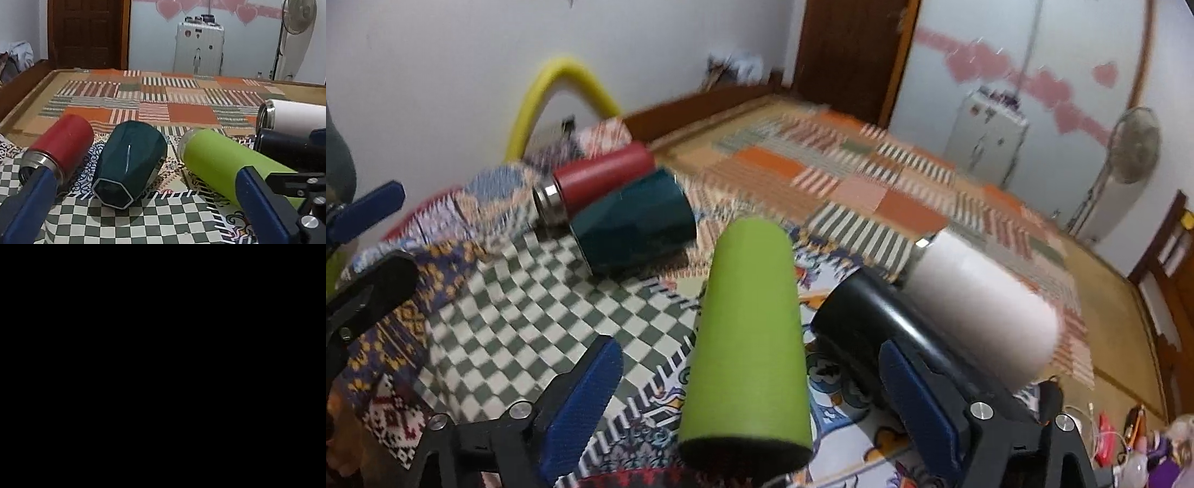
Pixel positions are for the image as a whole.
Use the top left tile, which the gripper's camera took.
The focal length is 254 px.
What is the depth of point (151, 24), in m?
2.171
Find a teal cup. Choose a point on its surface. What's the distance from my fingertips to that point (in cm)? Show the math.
Where the fingertips would meet: pixel (145, 167), depth: about 13.1 cm
Teal cup: pixel (129, 165), depth: about 24.3 cm
Ahead = object depth - fingertip depth = 24.3 - 13.1 = 11.2 cm
Right of the fingertips: about -1.7 cm
Down from the fingertips: about 2.8 cm
Distance = sqrt(ahead^2 + right^2 + down^2) = sqrt(11.2^2 + (-1.7)^2 + 2.8^2) = 11.7 cm
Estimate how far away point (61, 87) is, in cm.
115.1
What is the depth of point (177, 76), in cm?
140.7
